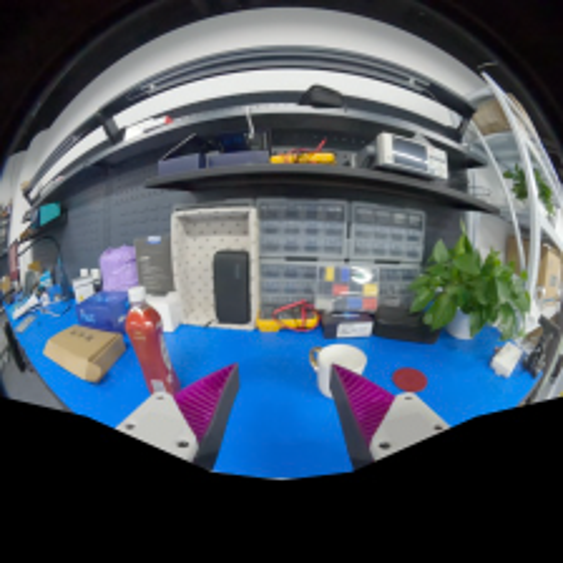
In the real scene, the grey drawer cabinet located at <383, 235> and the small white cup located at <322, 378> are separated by 19.3 in, point to point.
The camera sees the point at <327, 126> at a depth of 24.2 in.
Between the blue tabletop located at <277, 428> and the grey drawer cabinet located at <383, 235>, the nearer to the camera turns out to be the blue tabletop.
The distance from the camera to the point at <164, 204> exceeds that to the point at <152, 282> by 6.4 in.
